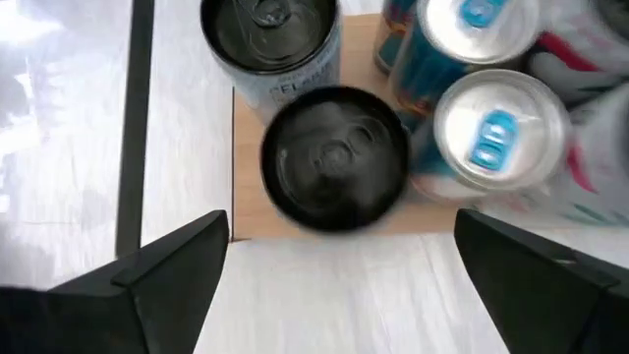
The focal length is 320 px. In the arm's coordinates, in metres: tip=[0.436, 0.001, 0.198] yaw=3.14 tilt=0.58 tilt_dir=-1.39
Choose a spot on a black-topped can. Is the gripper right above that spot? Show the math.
Black-topped can: at (339, 157)
Where the gripper would land: (345, 231)
Gap right in the image ≈ -0.002 m
Gap up in the image ≈ 0.026 m
Image right, in the arm's axes = (cos(yaw), sin(yaw)) = (cos(3.14), sin(3.14)) = (-1.000, 0.002)
Image up, in the arm's axes = (-sin(yaw), cos(yaw)) = (-0.002, -1.000)
Move = gap right × image right + gap up × image up = -0.002 × (-1.000, 0.002) + 0.026 × (-0.002, -1.000) = (0.002, -0.026) m
Target = tip + move = (0.436, 0.001) + (0.002, -0.026) = (0.438, -0.025) m
Distance to move = √(0.002² + (-0.026)²) = 0.026 m
Lined up (within 0.02 m)? 0.026 ≥ 0.02, so no
